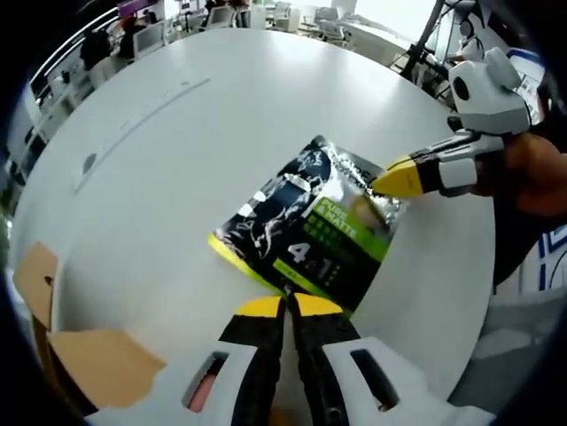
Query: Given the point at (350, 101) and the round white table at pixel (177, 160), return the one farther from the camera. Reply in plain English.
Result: That's the point at (350, 101).
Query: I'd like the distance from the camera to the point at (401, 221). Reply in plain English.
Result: Maybe 16.1 cm.
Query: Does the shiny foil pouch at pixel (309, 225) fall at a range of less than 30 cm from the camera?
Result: yes
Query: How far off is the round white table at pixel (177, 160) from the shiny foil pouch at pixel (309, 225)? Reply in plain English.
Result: ~14.8 cm
